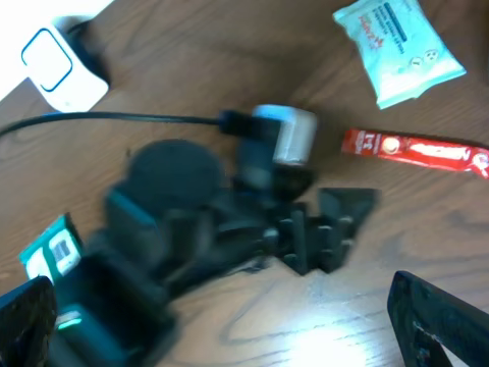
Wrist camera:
if the hand moves 70 cm straight ahead, does it still fall short of the packet @ [410, 62]
(Y/N)
Answer:
N
how much left or right till im lined up with the packet @ [410, 62]
Answer in centimetres. Tell me briefly.
Answer:
Just about 20.6 cm to the right.
